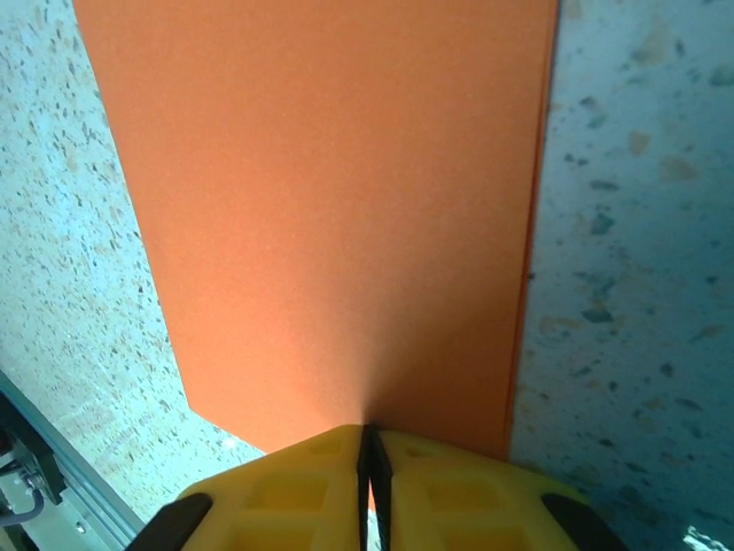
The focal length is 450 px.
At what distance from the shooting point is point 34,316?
0.211 m

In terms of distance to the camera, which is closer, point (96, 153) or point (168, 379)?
point (96, 153)

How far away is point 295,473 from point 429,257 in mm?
39

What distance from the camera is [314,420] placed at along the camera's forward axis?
0.101 m

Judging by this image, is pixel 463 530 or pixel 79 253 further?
pixel 79 253

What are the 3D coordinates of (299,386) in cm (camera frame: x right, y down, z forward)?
(-1.5, 2.3, 9.9)

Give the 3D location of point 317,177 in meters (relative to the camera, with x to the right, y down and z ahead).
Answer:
(-0.008, -0.016, 0.072)

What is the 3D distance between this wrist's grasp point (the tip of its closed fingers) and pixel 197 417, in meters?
0.075

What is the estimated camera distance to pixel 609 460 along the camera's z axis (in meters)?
0.062

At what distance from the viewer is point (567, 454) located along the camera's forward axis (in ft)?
0.217

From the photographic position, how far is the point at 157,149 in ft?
0.313

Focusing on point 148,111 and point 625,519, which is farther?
point 148,111

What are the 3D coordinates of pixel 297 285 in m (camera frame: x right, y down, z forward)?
(-0.013, 0.001, 0.085)

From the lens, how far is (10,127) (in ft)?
0.461

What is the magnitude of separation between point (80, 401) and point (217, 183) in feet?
0.633

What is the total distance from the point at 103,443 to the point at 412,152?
0.798 feet

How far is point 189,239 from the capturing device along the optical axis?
10.2 centimetres

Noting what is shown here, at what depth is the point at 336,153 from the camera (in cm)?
6.8

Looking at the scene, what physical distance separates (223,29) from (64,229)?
0.110 meters

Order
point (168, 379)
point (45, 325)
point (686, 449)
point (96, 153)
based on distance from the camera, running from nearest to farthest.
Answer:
1. point (686, 449)
2. point (96, 153)
3. point (168, 379)
4. point (45, 325)

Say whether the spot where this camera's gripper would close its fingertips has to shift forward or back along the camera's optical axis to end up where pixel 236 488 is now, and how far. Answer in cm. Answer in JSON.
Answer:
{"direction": "back", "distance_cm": 2.9}

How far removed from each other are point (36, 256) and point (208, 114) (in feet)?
0.462

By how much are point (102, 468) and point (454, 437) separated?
25.5 centimetres

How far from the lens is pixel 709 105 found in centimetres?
4.2

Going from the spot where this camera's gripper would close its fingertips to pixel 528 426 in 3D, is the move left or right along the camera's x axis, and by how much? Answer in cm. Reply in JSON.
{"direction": "right", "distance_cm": 2.3}

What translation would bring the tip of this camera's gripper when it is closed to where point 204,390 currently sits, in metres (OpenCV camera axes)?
(-0.049, -0.003, 0.037)

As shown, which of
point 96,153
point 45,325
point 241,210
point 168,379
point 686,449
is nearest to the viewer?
point 686,449
